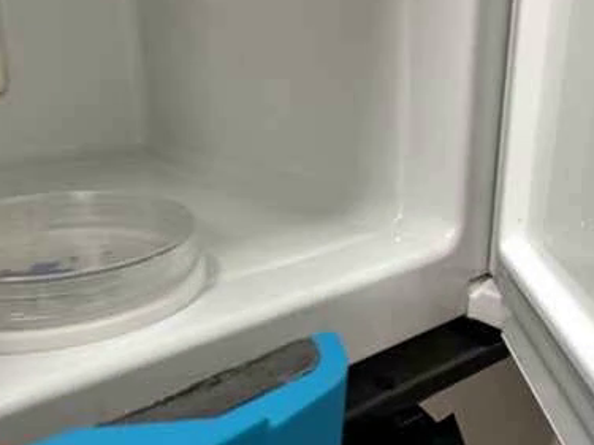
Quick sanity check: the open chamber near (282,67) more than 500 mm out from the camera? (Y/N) N.
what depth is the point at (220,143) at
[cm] 39.7 cm.
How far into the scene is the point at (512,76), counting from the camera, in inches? 9.4 in.
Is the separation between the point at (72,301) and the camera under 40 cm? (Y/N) Y.
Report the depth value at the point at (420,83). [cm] 28.1 cm.
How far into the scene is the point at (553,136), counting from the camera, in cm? 22.7 cm.
